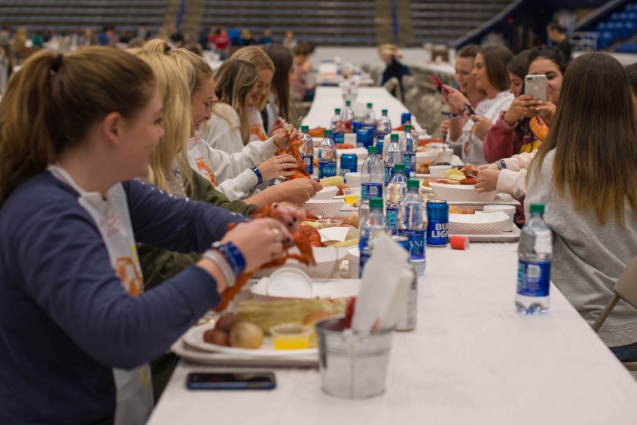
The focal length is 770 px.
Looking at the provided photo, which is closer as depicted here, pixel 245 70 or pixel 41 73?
pixel 41 73

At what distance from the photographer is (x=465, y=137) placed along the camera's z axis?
4.95 metres

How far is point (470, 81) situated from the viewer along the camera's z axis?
18.2ft

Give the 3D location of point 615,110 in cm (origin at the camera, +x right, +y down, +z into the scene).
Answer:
(94, -32, 243)

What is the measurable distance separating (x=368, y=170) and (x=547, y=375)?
6.37 ft

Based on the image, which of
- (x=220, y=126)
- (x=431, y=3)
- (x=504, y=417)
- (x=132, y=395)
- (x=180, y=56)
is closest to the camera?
(x=504, y=417)

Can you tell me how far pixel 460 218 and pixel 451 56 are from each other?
42.0 ft

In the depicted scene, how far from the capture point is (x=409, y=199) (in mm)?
2128

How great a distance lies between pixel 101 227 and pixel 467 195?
185 cm

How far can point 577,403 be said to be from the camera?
1319 mm

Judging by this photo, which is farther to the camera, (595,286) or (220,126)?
(220,126)

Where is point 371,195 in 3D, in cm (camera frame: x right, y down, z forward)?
(19, -6, 283)

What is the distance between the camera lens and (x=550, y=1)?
22.9 m

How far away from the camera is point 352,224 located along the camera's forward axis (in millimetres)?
2591

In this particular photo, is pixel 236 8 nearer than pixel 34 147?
No

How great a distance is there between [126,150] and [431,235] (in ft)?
4.01

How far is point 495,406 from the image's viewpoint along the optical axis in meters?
1.31

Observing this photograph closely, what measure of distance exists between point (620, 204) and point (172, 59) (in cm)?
144

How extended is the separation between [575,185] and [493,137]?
5.23 feet

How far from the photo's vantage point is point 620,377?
142 centimetres

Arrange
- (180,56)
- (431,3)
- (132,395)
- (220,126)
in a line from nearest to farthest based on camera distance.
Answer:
(132,395) < (180,56) < (220,126) < (431,3)

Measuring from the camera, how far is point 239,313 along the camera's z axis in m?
1.60

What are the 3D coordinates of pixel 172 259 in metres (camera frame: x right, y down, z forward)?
(-0.38, 0.12, 2.02)
